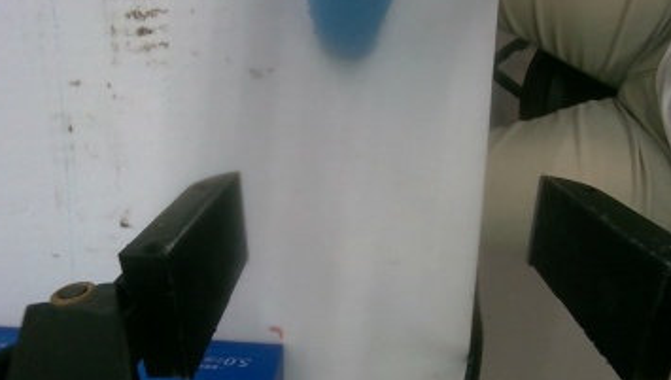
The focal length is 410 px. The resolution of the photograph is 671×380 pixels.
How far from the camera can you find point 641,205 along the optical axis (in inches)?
15.14

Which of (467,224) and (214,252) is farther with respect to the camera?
(467,224)

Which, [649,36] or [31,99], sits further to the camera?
[649,36]

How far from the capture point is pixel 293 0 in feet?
0.893

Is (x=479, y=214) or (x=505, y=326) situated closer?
(x=479, y=214)

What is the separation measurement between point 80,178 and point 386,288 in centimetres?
23.3

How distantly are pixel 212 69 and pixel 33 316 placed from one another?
24.3 centimetres

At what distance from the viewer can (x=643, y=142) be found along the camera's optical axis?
39.5cm

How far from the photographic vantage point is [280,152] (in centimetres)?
28.8

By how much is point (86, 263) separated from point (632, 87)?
0.531 metres

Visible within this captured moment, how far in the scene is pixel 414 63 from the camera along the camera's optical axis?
276 millimetres

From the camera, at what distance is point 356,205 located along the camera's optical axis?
0.957 feet

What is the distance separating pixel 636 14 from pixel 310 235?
1.241 ft

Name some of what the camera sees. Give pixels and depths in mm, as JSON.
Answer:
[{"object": "blue cardboard box", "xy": [231, 371], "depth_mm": 276}]

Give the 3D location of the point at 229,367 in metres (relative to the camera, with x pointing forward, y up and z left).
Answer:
(0.280, -0.120, 0.071)

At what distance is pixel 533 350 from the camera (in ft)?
3.287

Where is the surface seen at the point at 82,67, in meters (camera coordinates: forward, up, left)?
(0.282, 0.084, 0.174)

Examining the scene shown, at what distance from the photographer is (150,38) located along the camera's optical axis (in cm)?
27.8
